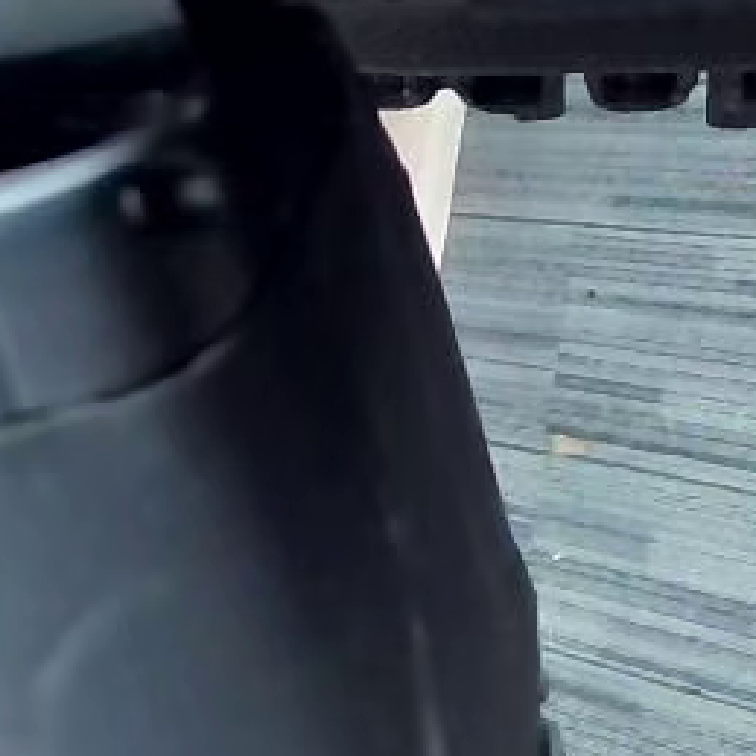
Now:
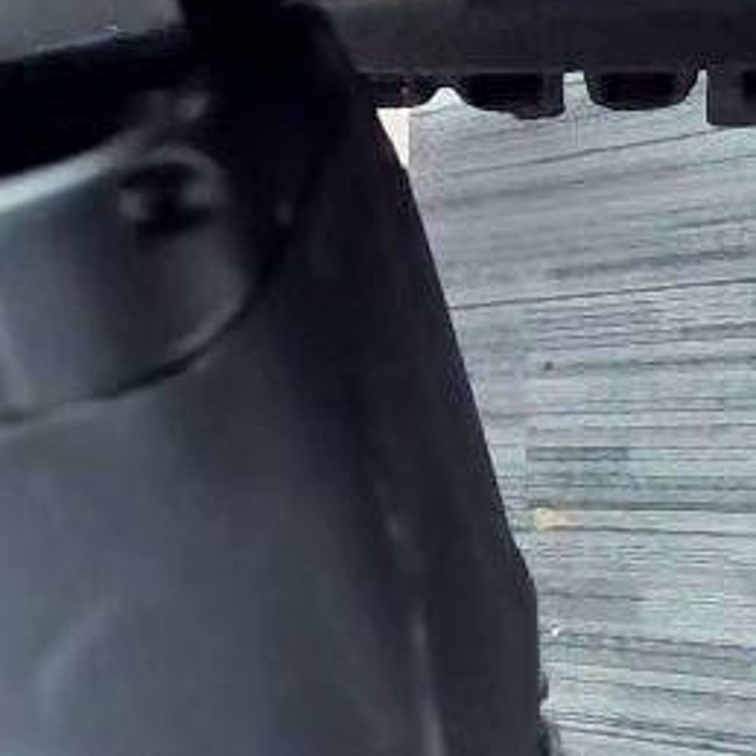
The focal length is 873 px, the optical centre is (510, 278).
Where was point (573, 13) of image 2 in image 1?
on the gripper
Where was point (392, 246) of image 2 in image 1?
on the gripper
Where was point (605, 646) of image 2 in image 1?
[605, 579]
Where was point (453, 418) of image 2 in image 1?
on the gripper
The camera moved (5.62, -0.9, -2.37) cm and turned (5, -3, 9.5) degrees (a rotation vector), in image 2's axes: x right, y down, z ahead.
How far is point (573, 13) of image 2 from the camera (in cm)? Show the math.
Same point in image 1: it moves with the camera, so can't triangulate
Depth by eye ~ 6.8 cm
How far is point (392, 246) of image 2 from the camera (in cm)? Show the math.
Same point in image 1: it moves with the camera, so can't triangulate
Depth by eye ~ 6.5 cm
